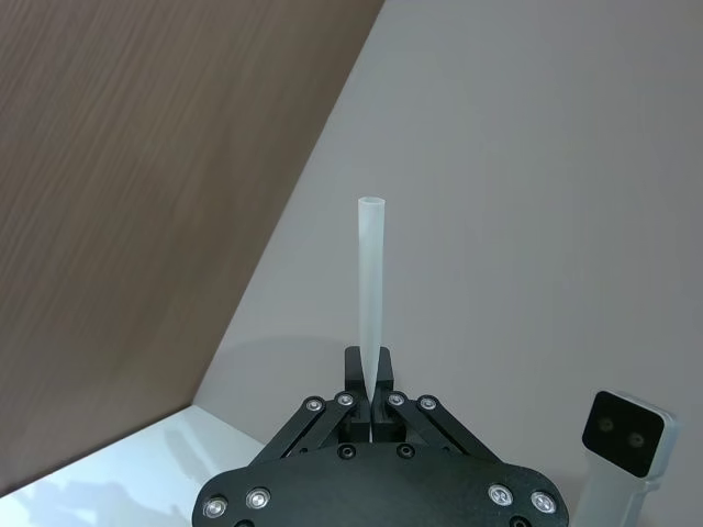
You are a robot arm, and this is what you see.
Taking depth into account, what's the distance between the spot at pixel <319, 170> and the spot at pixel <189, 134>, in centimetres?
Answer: 34.8 centimetres
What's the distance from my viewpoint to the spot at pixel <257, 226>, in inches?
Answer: 28.0 inches
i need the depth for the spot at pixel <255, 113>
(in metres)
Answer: 0.546 metres
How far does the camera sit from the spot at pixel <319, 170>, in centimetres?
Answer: 77.5 centimetres
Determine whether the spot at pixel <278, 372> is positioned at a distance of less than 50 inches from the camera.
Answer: Yes
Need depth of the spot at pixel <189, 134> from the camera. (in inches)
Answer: 17.6 inches
